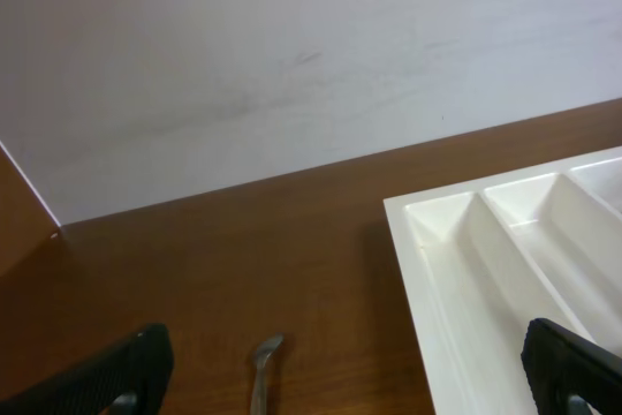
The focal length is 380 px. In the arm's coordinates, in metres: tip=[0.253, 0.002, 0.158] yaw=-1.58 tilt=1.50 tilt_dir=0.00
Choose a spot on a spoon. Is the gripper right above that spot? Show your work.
Spoon: pixel (273, 341)
Where the gripper would land: below the image
Gap right in the image ≈ -0.104 m
Gap up in the image ≈ 0.155 m
Image right, in the arm's axes = (cos(yaw), sin(yaw)) = (cos(-1.58), sin(-1.58)) = (-0.009, -1.000)
Image up, in the arm's axes = (-sin(yaw), cos(yaw)) = (1.000, -0.009)
Move = gap right × image right + gap up × image up = -0.104 × (-0.009, -1.000) + 0.155 × (1.000, -0.009) = (0.156, 0.103) m
Target = tip + move = (0.253, 0.002) + (0.156, 0.103) = (0.409, 0.105) m
Length of the move = √(0.156² + 0.103²) = 0.187 m
Lined up (within 0.02 m)? 0.187 ≥ 0.02, so no
